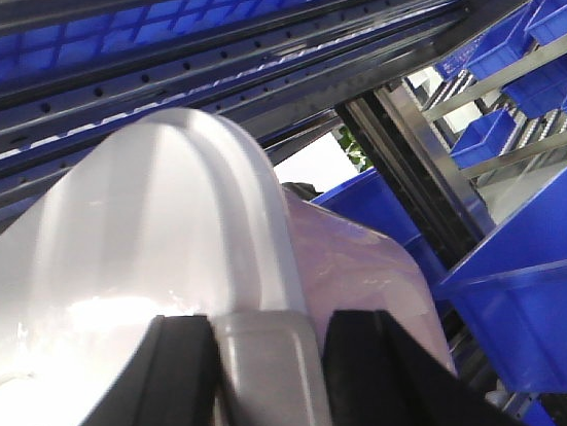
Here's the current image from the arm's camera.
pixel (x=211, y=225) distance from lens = 4.5 inches
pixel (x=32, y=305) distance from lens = 5.7 inches
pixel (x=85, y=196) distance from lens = 5.9 inches
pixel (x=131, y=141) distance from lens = 5.7 inches
